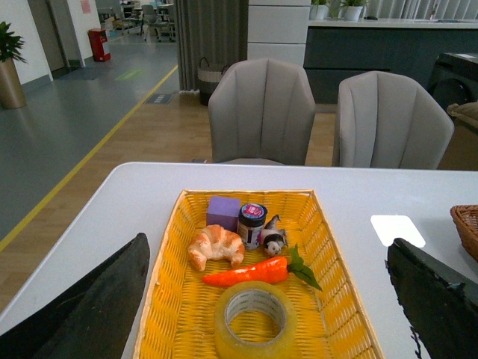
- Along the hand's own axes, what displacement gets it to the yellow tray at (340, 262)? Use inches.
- right: 5.8 inches / down: 10.3 inches / forward: 10.0 inches
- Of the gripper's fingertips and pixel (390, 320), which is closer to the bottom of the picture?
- pixel (390, 320)
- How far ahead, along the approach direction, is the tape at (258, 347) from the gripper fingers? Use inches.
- 5.1 inches
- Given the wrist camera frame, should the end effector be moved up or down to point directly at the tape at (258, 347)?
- down
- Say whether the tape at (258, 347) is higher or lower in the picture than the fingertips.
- lower
